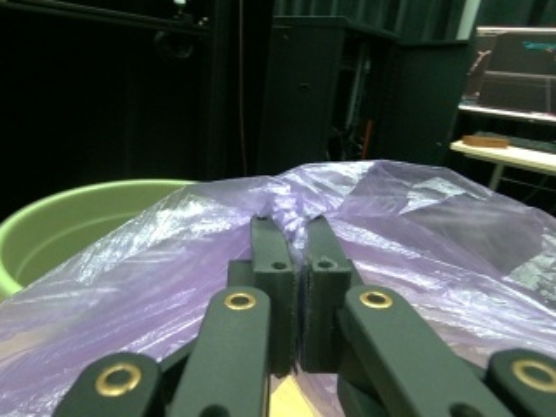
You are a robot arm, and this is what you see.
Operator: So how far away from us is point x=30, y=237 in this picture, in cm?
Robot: 26.1 centimetres
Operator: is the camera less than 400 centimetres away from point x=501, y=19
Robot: Yes
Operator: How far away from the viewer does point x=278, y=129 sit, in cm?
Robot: 172.9 centimetres
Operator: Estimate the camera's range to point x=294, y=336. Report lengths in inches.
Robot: 3.2 inches
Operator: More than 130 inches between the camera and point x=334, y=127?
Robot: No
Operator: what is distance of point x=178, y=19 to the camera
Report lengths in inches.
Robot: 57.7 inches
